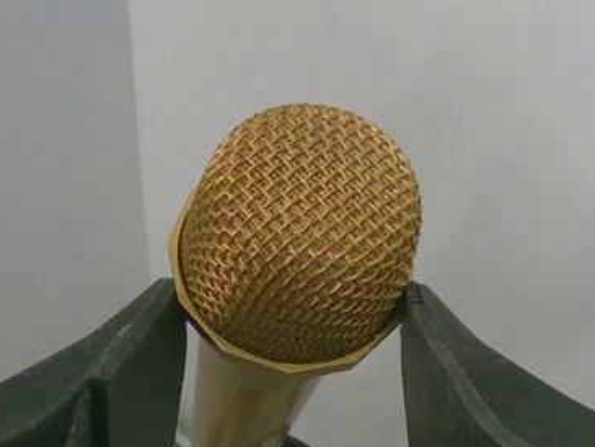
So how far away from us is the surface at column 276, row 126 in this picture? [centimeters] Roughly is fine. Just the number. 13
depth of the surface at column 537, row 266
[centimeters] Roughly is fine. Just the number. 39
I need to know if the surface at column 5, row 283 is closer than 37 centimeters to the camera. no
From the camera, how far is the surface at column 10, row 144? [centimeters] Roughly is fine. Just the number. 48
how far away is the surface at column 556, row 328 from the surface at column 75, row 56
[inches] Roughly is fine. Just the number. 14
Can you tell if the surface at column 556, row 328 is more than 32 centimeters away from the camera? yes
